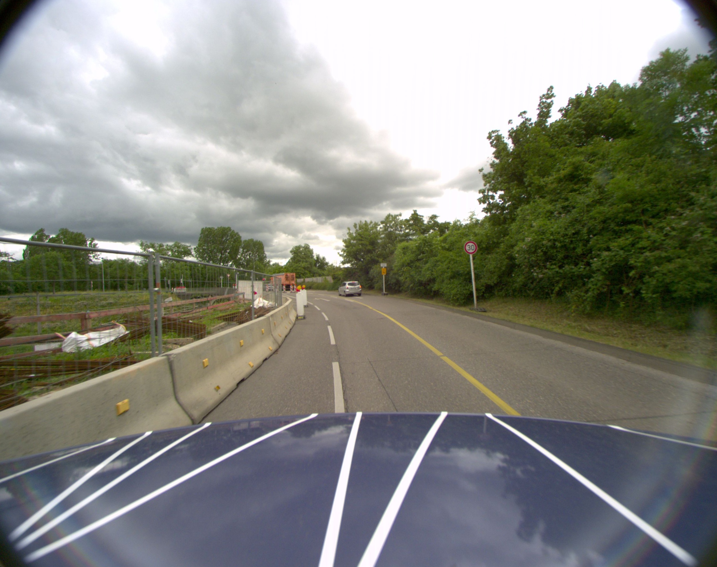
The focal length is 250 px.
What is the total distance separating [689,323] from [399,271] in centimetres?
1568

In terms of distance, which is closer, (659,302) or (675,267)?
(675,267)

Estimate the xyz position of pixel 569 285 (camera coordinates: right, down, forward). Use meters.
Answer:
(6.23, -0.04, 7.50)

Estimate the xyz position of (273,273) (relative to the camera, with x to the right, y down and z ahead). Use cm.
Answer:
(-2346, -332, 6798)

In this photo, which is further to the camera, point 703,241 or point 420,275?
point 420,275

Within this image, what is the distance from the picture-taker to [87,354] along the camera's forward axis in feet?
19.5

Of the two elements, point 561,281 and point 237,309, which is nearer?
point 561,281

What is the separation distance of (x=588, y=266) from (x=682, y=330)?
7.93 feet

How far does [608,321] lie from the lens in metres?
6.78

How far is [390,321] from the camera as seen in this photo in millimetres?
10470

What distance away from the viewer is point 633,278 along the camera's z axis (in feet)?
18.4

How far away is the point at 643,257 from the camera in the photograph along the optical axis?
5688mm

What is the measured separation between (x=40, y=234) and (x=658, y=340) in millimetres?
113435

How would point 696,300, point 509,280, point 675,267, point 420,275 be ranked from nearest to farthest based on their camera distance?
point 696,300 < point 675,267 < point 509,280 < point 420,275

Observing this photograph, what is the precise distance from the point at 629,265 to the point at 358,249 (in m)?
27.2

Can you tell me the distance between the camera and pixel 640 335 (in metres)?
5.80

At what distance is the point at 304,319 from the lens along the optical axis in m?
11.6

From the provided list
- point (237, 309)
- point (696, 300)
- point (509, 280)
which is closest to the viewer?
point (696, 300)

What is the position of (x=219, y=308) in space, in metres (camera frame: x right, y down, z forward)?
(-8.73, 1.36, 15.67)

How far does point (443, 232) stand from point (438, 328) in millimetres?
20667

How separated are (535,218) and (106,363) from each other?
12.5m

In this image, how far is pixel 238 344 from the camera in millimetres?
4504

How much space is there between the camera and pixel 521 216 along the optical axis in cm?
919
